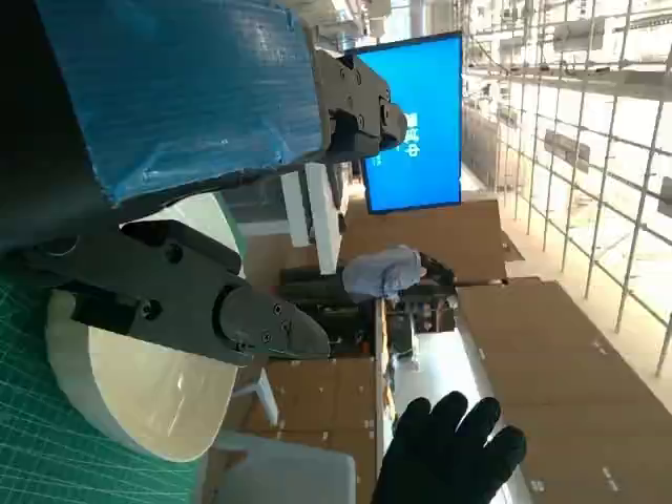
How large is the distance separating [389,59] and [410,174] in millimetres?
409

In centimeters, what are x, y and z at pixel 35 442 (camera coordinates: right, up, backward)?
(-18.1, -11.4, -24.6)

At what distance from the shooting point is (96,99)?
50 mm

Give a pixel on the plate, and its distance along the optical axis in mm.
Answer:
[138, 377], 351 mm

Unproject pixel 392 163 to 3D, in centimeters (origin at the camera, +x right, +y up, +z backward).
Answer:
(20.1, 31.9, -144.0)

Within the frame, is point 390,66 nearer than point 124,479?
No

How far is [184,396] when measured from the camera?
39.4 cm

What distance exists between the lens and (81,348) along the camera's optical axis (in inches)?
9.62

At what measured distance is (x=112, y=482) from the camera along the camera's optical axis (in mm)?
308

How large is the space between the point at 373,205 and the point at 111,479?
1.337 m

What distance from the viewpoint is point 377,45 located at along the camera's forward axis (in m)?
1.190

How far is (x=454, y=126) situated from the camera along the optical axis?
1.358m

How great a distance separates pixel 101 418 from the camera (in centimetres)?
25.5

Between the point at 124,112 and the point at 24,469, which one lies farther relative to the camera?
the point at 24,469

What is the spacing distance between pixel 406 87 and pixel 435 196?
1.418ft

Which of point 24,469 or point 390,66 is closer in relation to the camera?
point 24,469

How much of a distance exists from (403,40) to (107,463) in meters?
1.229

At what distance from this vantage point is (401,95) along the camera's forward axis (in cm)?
128.1
